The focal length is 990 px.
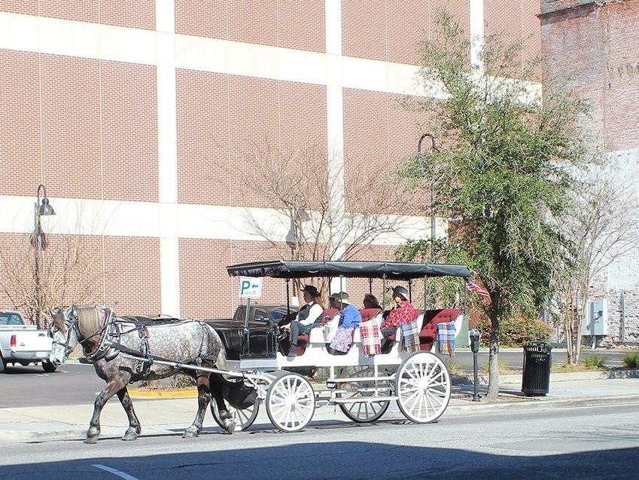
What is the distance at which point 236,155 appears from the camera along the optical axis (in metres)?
39.1

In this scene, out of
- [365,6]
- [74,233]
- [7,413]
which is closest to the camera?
[7,413]

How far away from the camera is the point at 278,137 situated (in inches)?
1576

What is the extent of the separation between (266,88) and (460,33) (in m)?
18.8

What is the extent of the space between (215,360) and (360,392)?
9.76 ft

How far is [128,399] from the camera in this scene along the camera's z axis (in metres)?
14.3

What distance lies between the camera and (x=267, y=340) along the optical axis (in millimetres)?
15141

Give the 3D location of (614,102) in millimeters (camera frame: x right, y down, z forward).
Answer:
(12856, -6002, 43281)

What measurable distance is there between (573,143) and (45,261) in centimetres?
2152

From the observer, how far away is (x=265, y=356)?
15.2 m

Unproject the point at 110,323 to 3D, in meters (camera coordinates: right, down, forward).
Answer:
(-2.98, 1.19, 14.14)

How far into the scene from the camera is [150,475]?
10.5 metres

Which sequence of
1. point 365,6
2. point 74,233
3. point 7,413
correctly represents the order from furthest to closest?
point 365,6 > point 74,233 > point 7,413

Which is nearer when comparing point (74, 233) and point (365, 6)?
point (74, 233)

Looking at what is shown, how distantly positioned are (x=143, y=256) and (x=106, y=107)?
18.8 ft

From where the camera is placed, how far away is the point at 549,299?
21438mm

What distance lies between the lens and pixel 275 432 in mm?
15258

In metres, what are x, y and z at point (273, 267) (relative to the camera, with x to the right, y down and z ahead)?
(-0.70, 0.42, 15.24)

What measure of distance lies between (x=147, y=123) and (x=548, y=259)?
69.5 ft

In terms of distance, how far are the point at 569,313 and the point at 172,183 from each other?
1664 centimetres

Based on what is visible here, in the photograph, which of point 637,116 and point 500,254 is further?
point 637,116

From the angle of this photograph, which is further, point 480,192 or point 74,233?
point 74,233

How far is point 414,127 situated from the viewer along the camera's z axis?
4350 cm
